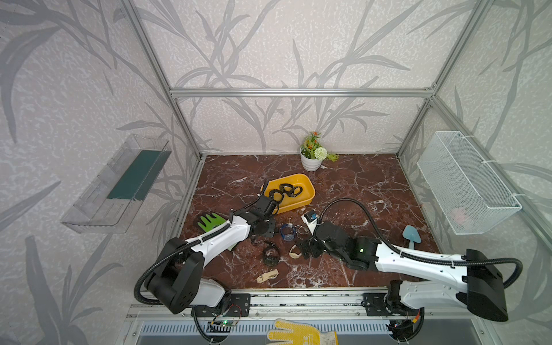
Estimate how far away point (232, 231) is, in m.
0.553
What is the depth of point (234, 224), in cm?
58.0
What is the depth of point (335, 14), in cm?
75.6
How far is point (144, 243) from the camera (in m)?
0.829
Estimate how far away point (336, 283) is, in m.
0.800
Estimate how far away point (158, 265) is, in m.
0.410
